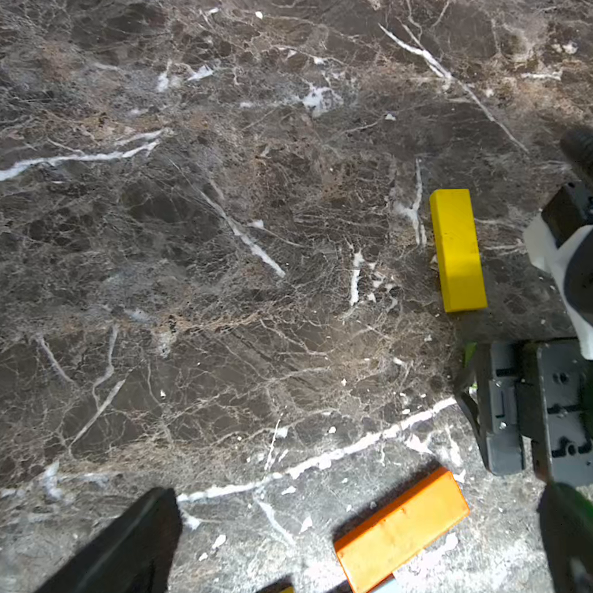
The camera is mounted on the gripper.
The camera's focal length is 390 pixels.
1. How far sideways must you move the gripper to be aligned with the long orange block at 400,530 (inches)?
1.2 inches to the right
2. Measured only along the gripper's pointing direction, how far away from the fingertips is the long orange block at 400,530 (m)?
0.093 metres
